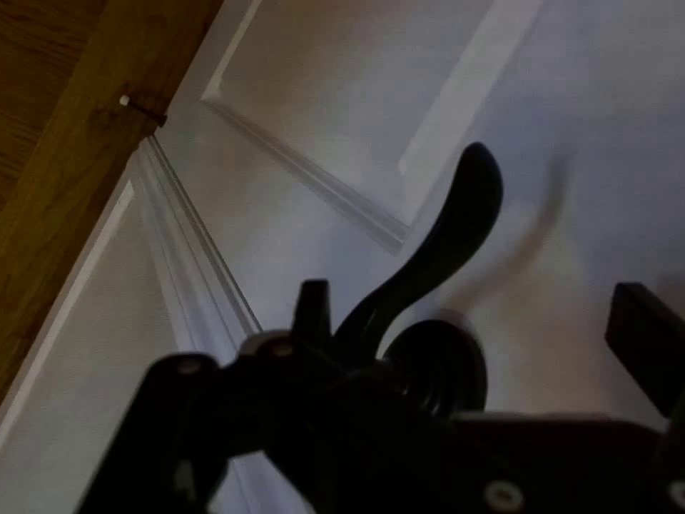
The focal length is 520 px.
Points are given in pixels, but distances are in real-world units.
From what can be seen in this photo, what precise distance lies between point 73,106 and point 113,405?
599mm

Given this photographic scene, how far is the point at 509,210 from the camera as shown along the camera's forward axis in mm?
248

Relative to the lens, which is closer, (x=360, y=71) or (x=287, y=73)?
(x=360, y=71)

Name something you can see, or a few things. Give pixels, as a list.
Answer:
- lever (464, 206)

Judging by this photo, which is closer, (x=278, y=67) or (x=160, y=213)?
(x=278, y=67)

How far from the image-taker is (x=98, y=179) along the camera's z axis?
1.010 m

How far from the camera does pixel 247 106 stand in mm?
631

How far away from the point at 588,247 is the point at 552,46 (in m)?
0.121

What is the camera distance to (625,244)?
19.7 centimetres

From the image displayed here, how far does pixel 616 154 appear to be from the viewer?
21.4 cm

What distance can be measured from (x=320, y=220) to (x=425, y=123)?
0.355ft

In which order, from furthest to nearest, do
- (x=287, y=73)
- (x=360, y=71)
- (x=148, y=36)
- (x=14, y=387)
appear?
(x=14, y=387) → (x=148, y=36) → (x=287, y=73) → (x=360, y=71)

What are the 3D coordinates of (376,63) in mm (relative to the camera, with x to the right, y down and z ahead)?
(27, -154, 414)

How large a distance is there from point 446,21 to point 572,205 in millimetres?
195

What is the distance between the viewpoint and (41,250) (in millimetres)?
1019

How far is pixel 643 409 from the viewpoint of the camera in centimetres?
16.8

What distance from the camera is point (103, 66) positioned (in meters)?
0.945

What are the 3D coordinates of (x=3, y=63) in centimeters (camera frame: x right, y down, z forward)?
(-54.7, -31.4, 88.7)
